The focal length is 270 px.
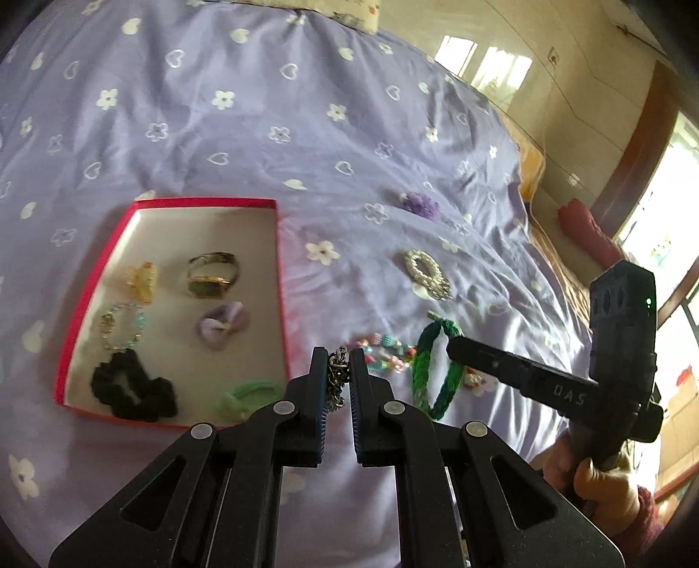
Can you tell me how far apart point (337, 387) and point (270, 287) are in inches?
7.16

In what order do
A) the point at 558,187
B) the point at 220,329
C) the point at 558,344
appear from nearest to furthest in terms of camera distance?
1. the point at 220,329
2. the point at 558,344
3. the point at 558,187

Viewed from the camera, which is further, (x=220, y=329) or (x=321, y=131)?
(x=321, y=131)

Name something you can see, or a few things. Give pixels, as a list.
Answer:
- red box [280,261]

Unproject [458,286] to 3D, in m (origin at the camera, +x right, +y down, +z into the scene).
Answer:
(0.190, -0.002, 0.394)

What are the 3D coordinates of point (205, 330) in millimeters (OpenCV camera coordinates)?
(-116, 38, 217)

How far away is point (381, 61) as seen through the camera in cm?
46.4

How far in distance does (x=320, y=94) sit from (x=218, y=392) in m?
0.575

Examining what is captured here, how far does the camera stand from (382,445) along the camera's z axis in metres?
0.065

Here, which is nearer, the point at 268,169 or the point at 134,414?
the point at 134,414

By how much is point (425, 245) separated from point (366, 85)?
388mm

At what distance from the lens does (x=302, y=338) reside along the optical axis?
0.826ft

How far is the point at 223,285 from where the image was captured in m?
0.248

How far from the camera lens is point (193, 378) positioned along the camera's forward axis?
19.5 centimetres

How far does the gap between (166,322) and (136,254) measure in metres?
0.115

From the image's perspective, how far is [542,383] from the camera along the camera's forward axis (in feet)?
0.345

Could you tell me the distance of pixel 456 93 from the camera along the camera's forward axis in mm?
580

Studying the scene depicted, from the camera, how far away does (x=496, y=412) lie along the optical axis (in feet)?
0.766
